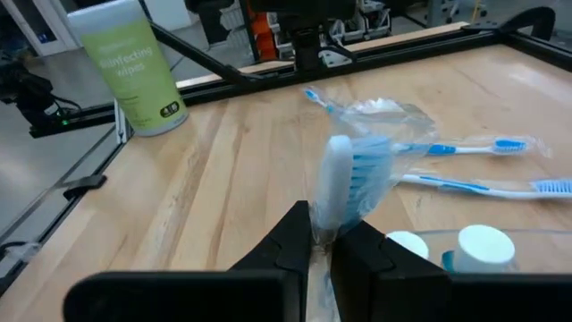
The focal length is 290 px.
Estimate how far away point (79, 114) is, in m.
0.649
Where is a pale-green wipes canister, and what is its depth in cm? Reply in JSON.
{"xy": [110, 25], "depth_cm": 41.6}
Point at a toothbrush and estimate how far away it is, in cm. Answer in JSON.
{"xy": [547, 189], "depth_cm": 25.7}
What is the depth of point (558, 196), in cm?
25.0
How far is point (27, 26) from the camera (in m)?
4.607
